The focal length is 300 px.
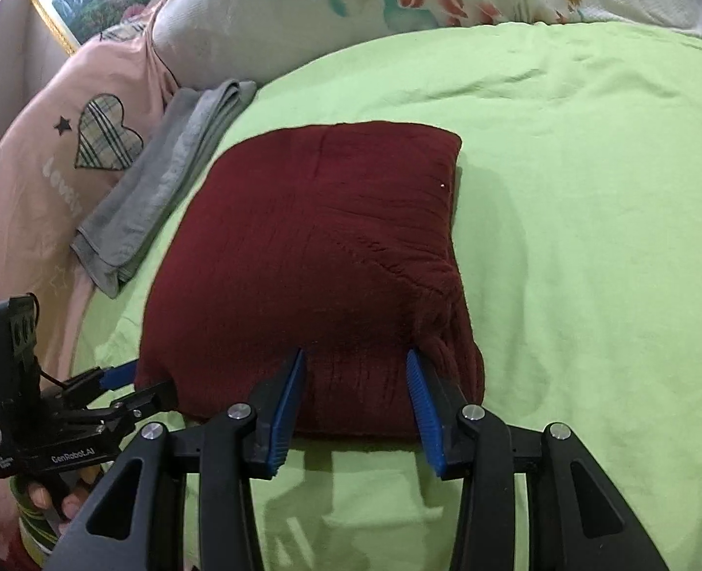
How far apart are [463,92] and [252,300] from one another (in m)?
0.294

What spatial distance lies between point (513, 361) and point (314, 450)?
0.116 meters

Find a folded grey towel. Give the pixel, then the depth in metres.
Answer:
(163,185), 0.432 metres

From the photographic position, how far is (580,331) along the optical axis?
4.70 inches

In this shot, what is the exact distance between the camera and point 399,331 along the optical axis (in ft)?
0.398

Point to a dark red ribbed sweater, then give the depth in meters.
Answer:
(320, 259), 0.138 meters

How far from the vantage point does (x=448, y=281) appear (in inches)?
4.71

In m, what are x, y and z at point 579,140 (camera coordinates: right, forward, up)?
(0.189, 0.174, 0.119)

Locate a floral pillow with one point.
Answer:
(359, 14)

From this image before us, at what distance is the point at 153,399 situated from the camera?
15.1 cm

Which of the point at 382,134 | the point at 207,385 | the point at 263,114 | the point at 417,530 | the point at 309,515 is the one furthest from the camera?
the point at 263,114

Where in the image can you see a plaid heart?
(107,134)

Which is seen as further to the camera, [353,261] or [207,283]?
[207,283]

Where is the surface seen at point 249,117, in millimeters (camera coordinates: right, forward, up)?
(-181, 454, 296)

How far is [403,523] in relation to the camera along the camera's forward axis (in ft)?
0.361

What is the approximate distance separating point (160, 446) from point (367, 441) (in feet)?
0.353

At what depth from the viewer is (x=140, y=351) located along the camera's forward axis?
0.177 m

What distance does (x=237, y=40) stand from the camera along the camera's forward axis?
0.422 m

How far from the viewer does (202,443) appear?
0.064m

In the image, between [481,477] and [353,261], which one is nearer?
[481,477]

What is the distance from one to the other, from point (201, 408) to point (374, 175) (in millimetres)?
176
